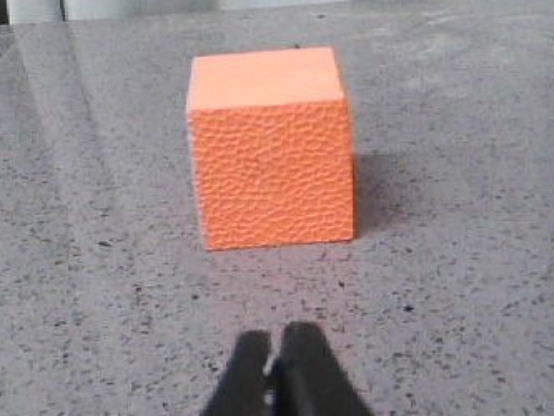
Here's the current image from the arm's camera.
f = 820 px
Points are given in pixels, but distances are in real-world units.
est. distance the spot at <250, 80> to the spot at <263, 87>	9 millimetres.
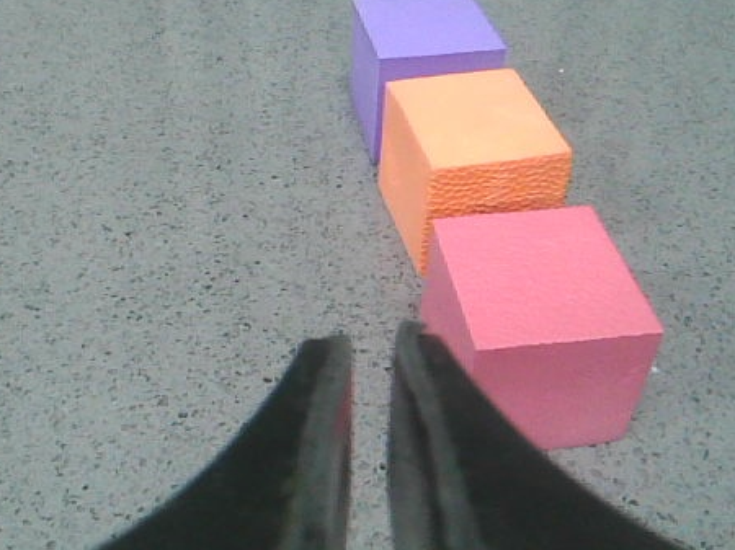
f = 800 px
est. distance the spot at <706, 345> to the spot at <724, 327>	14 millimetres.
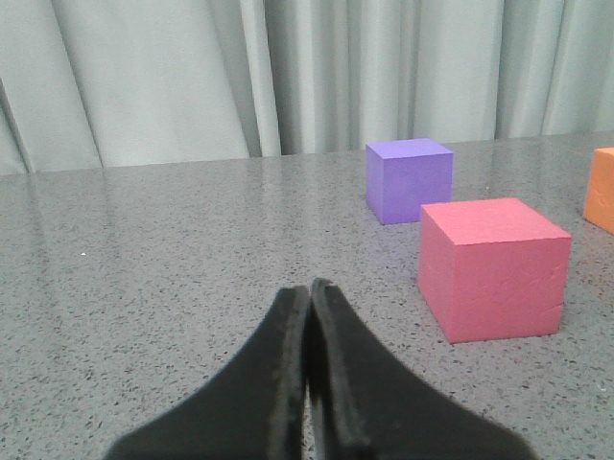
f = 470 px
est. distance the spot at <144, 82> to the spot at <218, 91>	95 millimetres.
